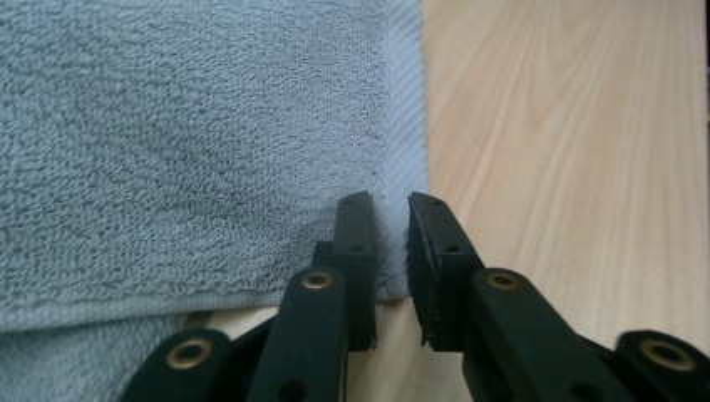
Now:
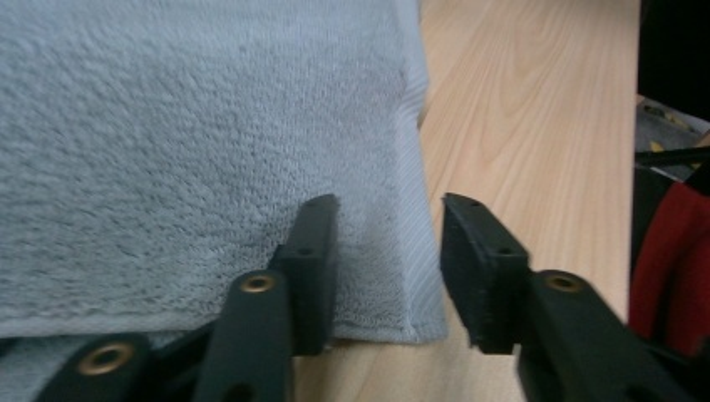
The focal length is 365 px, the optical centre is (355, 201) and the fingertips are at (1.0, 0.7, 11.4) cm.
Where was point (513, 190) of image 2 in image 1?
[568, 150]
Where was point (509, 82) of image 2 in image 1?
[557, 36]
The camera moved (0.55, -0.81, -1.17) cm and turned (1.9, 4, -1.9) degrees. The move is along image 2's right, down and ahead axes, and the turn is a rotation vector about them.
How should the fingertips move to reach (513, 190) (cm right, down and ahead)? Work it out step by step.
Match in image 1: (568, 150)
Lens distortion: small
Corrected for the turn = (568, 150) rotated by (-1.9, -4, 1.9) degrees = (536, 170)
Shift in x = 536 - 513 = 23 px
Pixels from centre = 536 - 355 = 181 px
Depth = (focal length · move right - pixels from centre · move ahead) / shift = (365 · 0.55 - 181 · (-1.17)) / 23 = (200.75 - (-211.77)) / 23 = 412.52 / 23 = 17.9 cm
Right of the camera = (x - centre x) · depth / focal length = (513 - 355) · 17.9 / 365 = 7.7 cm
Down from the camera = (y - centre y) · depth / focal length = (190 - 201) · 17.9 / 365 = -0.5 cm
From the fingertips = (right, down, depth) - fingertips = (7.7, -0.5, 17.9) - (1.0, 0.7, 11.4) = (6.7, -1.2, 6.5) cm
Is that point where the fingertips would close? no
